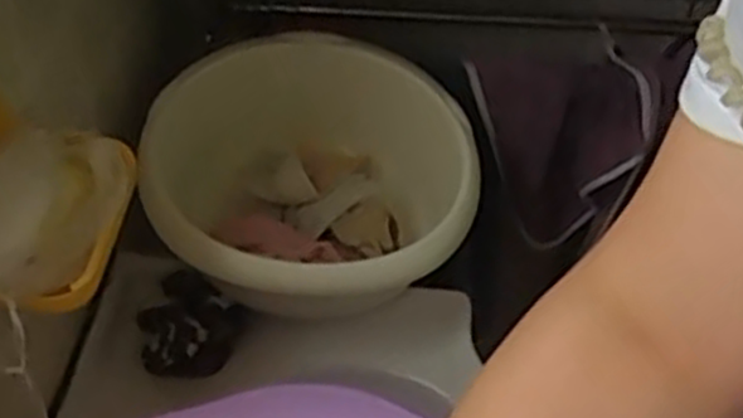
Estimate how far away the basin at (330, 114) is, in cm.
81.2
